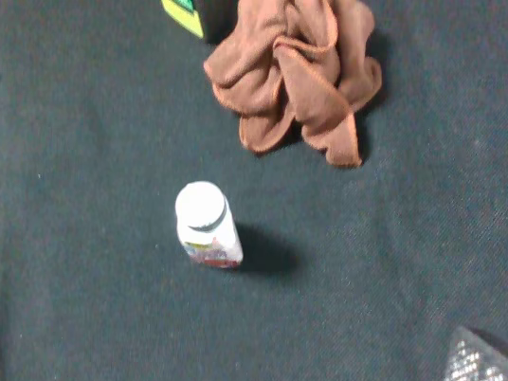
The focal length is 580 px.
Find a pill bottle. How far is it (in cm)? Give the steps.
Position in the image: (208, 234)
Endpoints: (178, 234), (232, 219)
Span in the image = √((232 − 178)² + (234 − 219)²) = 56 px
Physical span ≈ 3.8 cm
Depth = focal length × physical span ÷ span in the image = 580 × 3.8 ÷ 56 = 39.4 cm
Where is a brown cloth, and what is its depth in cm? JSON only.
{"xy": [292, 62], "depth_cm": 41.1}
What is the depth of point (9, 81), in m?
0.523
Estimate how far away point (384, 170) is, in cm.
44.3
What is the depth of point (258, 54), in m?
0.435
